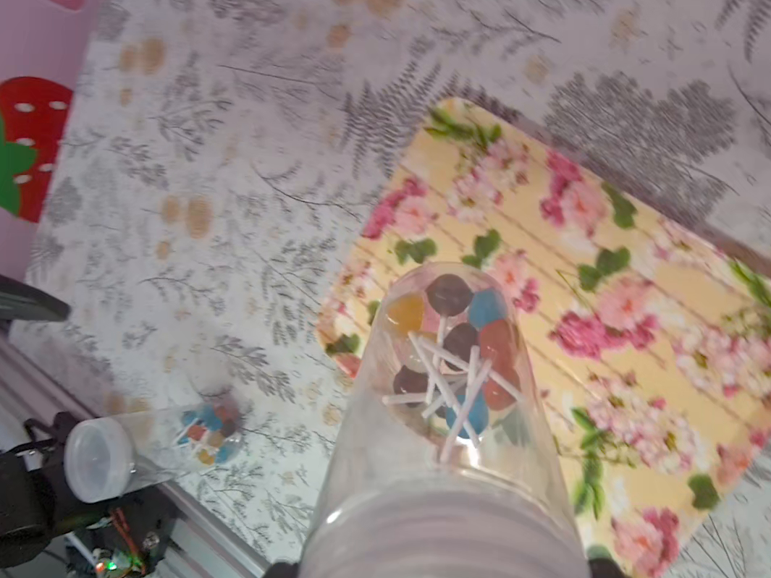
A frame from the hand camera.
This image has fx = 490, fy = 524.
Planning a pinch grasp: is the translucent lid located at (x=100, y=459) narrower than the 80 mm finger gap? Answer: yes
